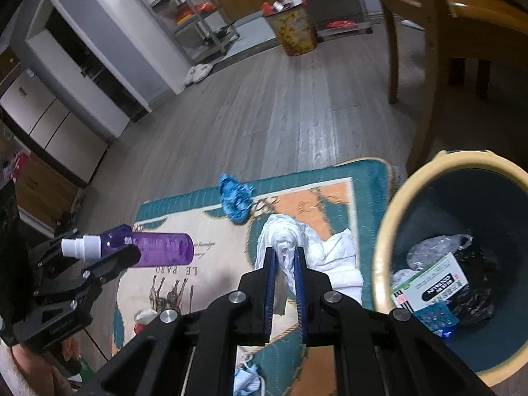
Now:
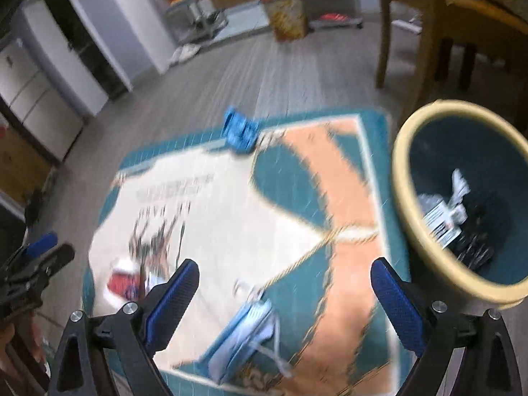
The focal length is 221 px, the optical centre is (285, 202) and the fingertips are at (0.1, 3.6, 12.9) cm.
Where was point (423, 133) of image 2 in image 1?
[418, 199]
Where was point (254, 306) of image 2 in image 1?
[242, 370]
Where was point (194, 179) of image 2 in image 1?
[199, 241]
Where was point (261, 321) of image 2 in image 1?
[247, 381]
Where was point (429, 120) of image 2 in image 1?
[425, 185]
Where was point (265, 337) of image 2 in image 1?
[253, 390]
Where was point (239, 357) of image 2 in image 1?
out of view
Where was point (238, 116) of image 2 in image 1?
[231, 183]
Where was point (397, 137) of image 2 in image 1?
[385, 214]
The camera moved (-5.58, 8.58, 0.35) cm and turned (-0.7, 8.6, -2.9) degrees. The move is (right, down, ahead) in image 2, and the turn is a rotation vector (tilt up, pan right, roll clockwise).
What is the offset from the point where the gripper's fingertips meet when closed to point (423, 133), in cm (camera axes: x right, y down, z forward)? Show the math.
Same point in image 1: (418, 199)
Lens distortion: too large to triangulate
Depth ≈ 23.2 cm
Right of the camera ≈ 17.6 cm
Down from the camera ≈ -8.7 cm
From the fingertips = (right, down, depth) − fingertips = (17.6, -8.7, 23.2) − (0.1, 3.6, 12.9) = (17.5, -12.3, 10.3) cm
Between the fingers? no
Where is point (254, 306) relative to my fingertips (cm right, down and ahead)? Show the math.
Same point in image 1: (242, 370)
Lens distortion: too large to triangulate
Depth ≈ 17.0 cm
Right of the camera ≈ -2.6 cm
Down from the camera ≈ 8.8 cm
From the fingertips = (right, down, depth) − fingertips = (-2.6, 8.8, 17.0) − (0.1, 3.6, 12.9) = (-2.7, 5.2, 4.1) cm
Between the fingers? no
